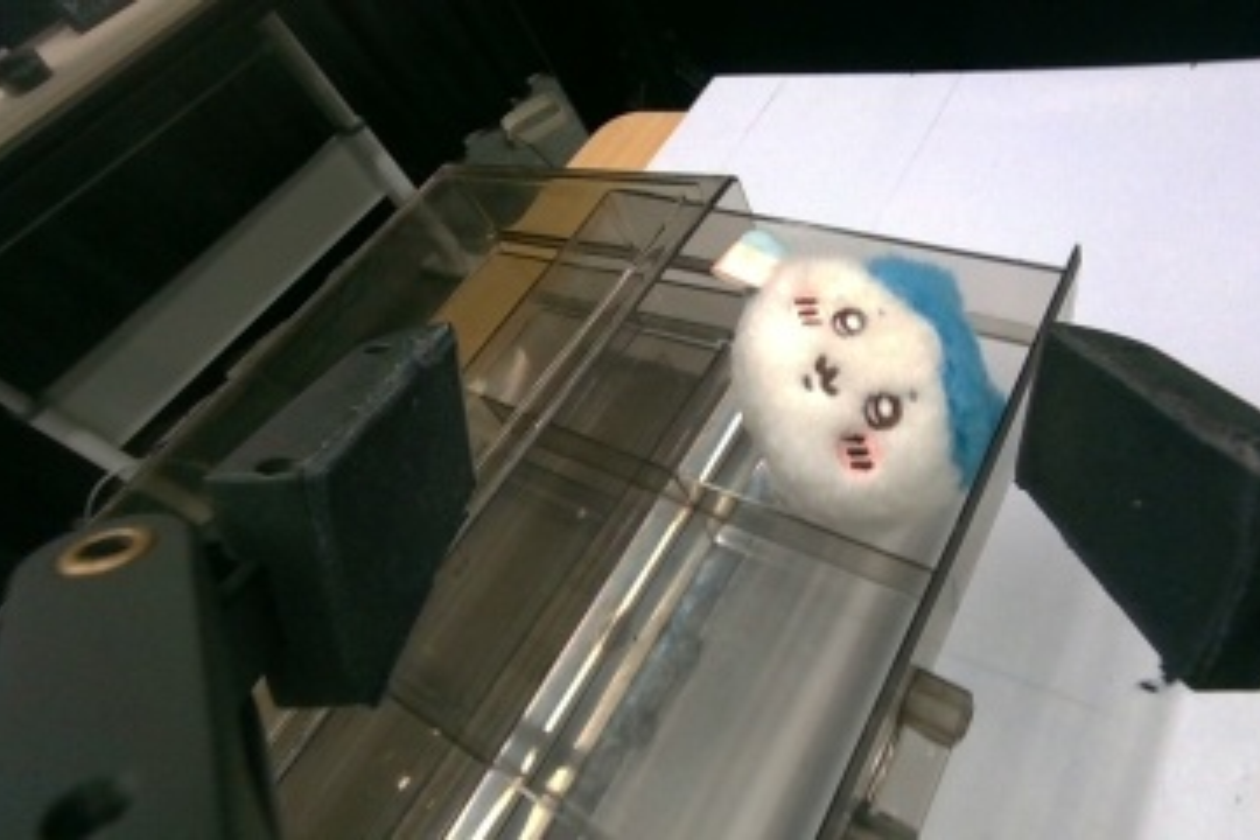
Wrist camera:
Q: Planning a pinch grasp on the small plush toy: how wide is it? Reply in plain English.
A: The physical width of the small plush toy comes out to 5.7 cm.
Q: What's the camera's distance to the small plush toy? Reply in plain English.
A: Seen from the camera, the small plush toy lies at a depth of 15.5 cm.
